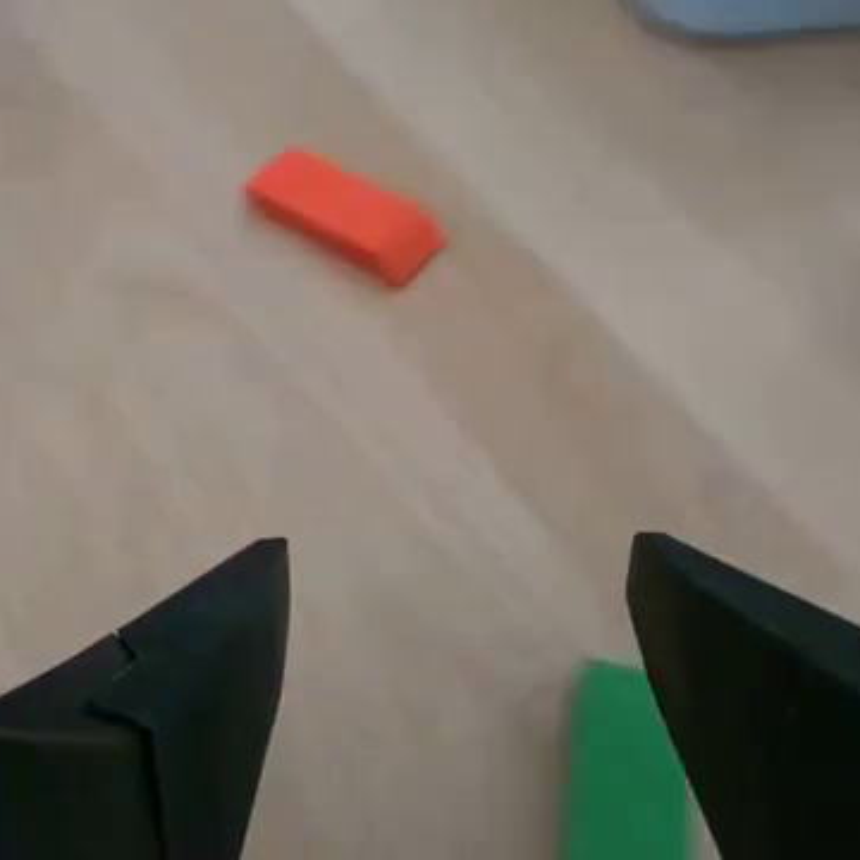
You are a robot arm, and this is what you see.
Prompt: Which of the red eraser at pixel column 345, row 211 or the green eraser at pixel column 631, row 763 could be slid right, as the camera sees it, without getting any closer to the other?
Response: The green eraser

Prompt: After swapping the positions of the green eraser at pixel column 631, row 763 and the red eraser at pixel column 345, row 211 in an editor, which side of the green eraser at pixel column 631, row 763 is the red eraser at pixel column 345, row 211 on, left or right?
Response: Right

